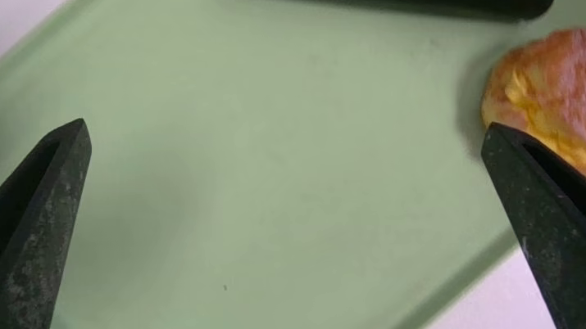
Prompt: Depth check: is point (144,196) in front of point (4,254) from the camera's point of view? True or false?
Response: False

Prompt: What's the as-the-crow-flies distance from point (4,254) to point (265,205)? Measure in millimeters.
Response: 228 mm

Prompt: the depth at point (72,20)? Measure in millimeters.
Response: 298 mm

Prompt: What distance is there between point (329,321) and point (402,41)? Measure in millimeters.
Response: 166 mm

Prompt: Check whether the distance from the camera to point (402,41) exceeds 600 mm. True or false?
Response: False

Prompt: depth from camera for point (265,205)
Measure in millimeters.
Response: 303 mm

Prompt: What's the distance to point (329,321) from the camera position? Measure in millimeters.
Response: 304 mm

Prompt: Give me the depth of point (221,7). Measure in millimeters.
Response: 304 mm

